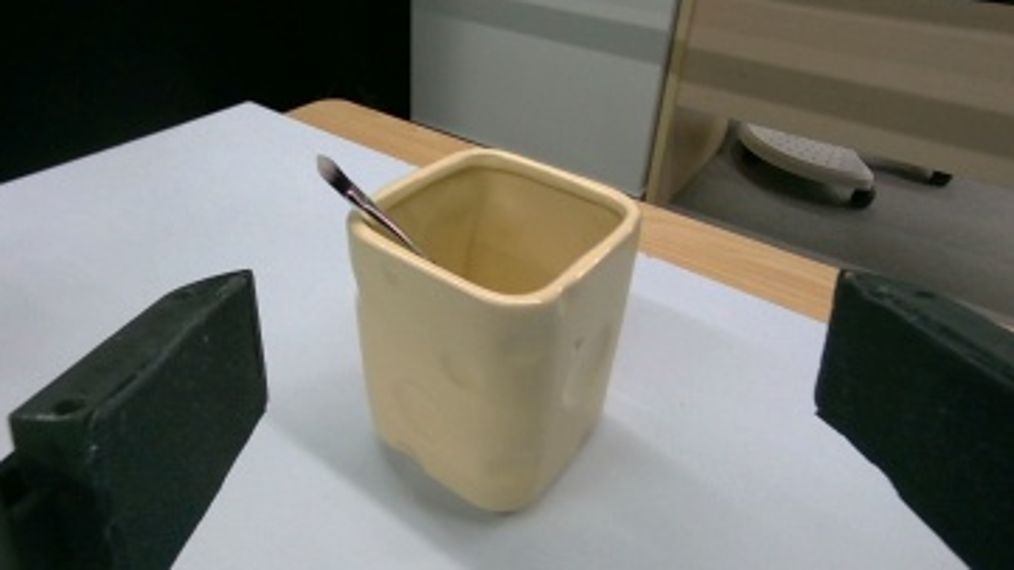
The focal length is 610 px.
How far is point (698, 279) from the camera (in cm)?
36.1
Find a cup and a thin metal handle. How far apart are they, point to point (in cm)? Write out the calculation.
Cup: pixel (490, 327), depth ≈ 17.4 cm
Thin metal handle: pixel (363, 206), depth ≈ 20.0 cm
Gap across the image ≈ 5.5 cm
Depth gap = 20.0 − 17.4 = 2.6 cm
Distance = √(gap across the image² + depth gap²) = √(5.5² + 2.6²) = 6.1 cm
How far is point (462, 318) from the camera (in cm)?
17.9
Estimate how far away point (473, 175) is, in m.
0.25
